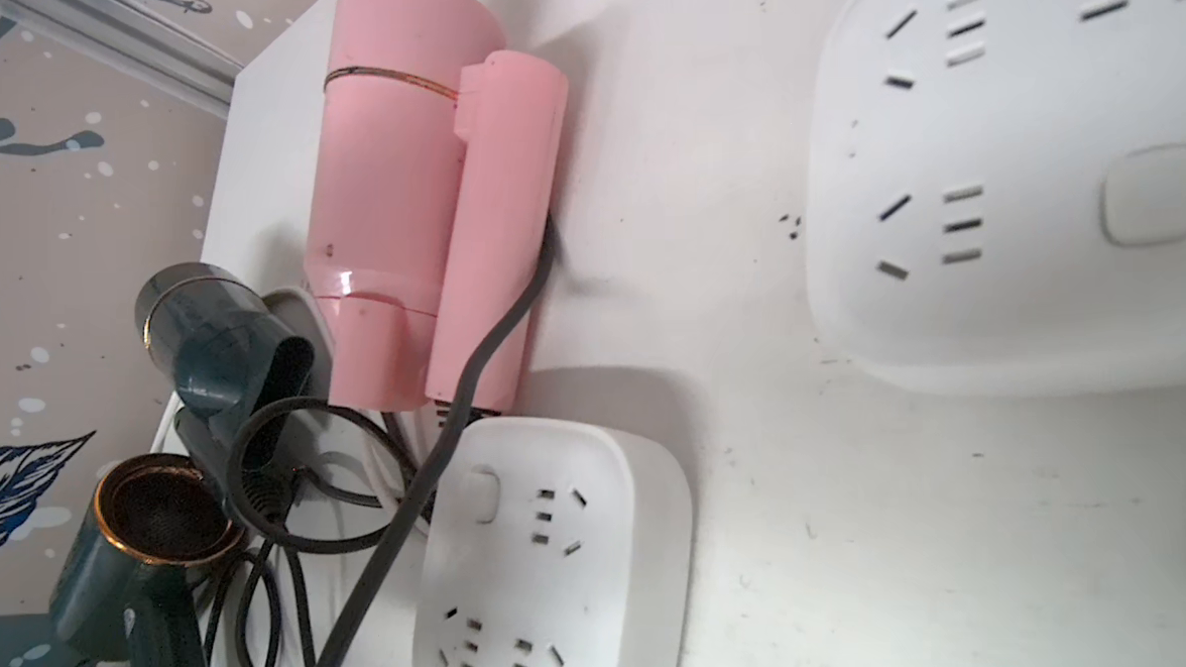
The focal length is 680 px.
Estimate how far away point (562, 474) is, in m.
0.205
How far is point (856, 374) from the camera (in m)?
0.181
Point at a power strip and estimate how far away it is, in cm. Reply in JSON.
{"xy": [560, 532], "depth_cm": 20.2}
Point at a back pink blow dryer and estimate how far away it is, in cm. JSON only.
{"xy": [439, 111], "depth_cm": 26.5}
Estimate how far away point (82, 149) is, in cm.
57.4
